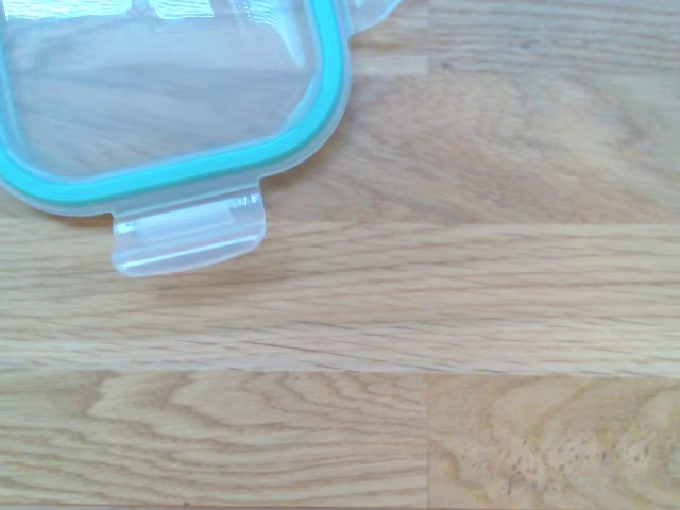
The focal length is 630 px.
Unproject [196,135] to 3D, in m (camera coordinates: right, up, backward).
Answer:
(-0.052, 0.042, -0.216)

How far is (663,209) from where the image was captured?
215 mm

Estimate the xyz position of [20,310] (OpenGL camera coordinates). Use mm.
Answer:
(-110, -17, -215)

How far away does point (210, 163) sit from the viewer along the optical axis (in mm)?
207

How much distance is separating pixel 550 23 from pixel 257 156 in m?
0.109

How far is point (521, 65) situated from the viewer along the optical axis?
0.716 ft

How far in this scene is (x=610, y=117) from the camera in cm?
21.7

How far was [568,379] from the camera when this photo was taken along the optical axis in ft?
0.699

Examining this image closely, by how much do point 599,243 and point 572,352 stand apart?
37 millimetres

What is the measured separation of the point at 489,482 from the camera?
0.212 meters

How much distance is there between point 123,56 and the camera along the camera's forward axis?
0.217 meters

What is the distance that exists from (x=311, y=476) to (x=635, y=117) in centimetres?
16.2

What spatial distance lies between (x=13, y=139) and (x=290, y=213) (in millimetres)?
95

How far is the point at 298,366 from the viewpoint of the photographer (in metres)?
0.214

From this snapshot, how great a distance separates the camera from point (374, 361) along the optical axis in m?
0.214

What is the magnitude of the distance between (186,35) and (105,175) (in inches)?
2.14

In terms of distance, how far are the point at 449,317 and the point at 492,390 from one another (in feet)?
0.092

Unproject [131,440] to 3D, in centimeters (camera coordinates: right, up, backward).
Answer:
(-7.2, -6.0, -21.3)
